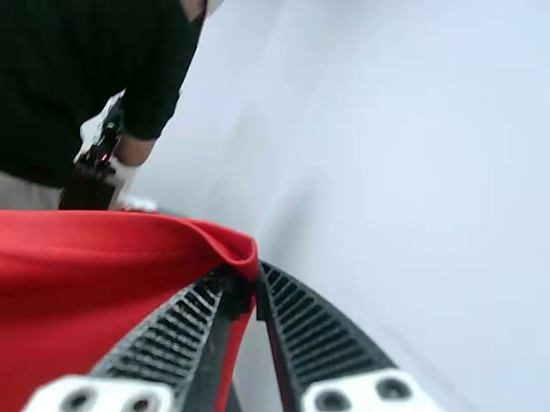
Q: Is it the case that the point at [105, 16] lies farther from the camera than the point at [394, 293]?
A: no
Q: Tell me: the point at [448, 117] or the point at [346, 340], which is nearer the camera?
A: the point at [346, 340]
Q: Which has the lower depth value, the point at [377, 184] or the point at [475, 188]?
A: the point at [475, 188]
Q: Range to the point at [538, 81]? No need to be exact. Don't use digits.
A: sixty-seven centimetres
Q: Give an estimate of the distance between the point at [448, 117] and the point at [346, 340]. No need to be exact. Don't use digits.
A: eighty-three centimetres
Q: Between the point at [538, 81] and the point at [105, 16], how far is it? No need to be exact. Don't use digits.
A: seventy-three centimetres
